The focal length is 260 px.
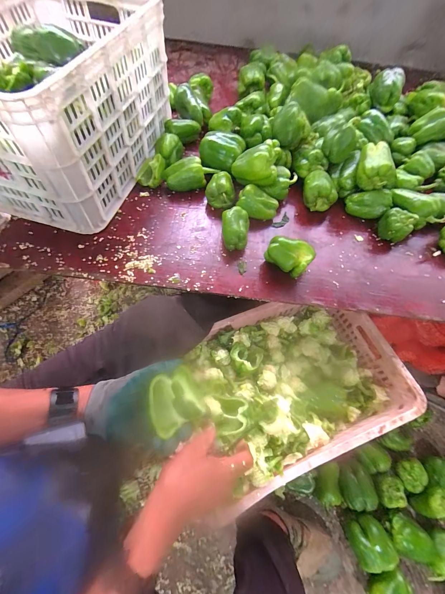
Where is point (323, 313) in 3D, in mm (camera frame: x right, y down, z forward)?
(286, 46, 748)

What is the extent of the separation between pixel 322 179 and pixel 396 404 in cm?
57.8

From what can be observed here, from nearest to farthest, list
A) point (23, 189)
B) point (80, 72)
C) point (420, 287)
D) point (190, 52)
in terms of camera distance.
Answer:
point (80, 72) → point (23, 189) → point (420, 287) → point (190, 52)

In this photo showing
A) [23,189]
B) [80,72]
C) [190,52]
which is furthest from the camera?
[190,52]

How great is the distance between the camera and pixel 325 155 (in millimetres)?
683

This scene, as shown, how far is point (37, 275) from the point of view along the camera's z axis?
0.920 meters

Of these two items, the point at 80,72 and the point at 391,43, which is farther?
the point at 391,43

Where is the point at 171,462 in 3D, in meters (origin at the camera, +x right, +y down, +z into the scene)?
(-0.071, 0.232, 0.370)

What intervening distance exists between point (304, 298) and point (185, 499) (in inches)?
16.17

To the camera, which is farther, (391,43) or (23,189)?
(391,43)

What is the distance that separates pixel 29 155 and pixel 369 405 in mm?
901

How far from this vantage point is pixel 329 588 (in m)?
0.637

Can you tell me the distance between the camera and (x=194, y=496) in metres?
0.341

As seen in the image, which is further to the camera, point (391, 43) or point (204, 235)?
point (391, 43)

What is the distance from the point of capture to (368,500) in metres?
0.656

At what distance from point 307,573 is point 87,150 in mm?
1044

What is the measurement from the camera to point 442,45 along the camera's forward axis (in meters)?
1.056

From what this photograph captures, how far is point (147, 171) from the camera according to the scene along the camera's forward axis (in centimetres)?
70.8

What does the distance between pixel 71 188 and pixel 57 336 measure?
55.3 cm

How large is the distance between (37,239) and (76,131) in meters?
0.267

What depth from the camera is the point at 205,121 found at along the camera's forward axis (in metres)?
0.796

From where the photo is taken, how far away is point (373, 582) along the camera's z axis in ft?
2.030

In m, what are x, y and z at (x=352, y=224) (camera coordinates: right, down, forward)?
(0.340, -0.190, 0.694)
